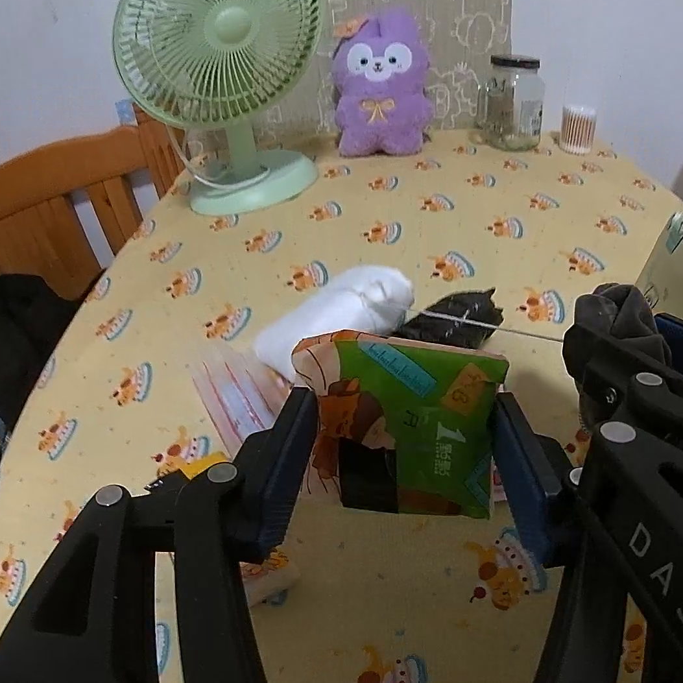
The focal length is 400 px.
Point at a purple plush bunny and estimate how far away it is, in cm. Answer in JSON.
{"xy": [379, 83], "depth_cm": 48.3}
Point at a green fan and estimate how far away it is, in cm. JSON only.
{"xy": [217, 55], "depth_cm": 28.3}
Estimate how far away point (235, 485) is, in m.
0.068
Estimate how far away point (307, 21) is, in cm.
33.1
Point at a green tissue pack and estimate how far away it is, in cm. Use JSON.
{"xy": [414, 424], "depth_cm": 10.9}
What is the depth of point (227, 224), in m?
0.408
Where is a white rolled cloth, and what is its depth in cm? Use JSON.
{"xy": [336, 313], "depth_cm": 21.2}
